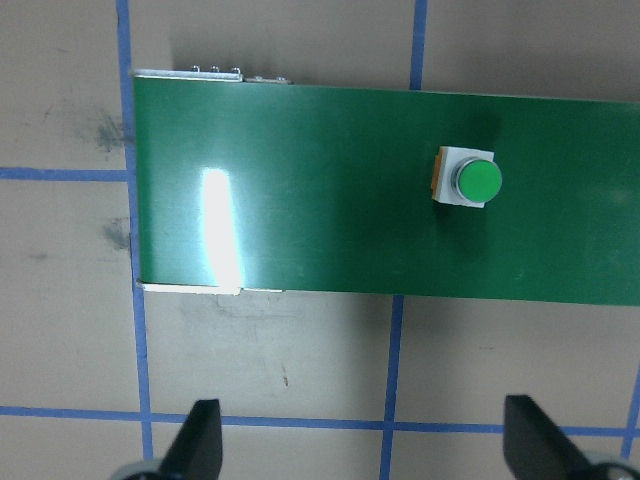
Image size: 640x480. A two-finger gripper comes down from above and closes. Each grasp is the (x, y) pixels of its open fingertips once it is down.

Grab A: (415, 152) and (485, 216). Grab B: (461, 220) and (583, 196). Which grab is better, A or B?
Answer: A

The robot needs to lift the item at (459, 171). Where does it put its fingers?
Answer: [[400, 191], [523, 159]]

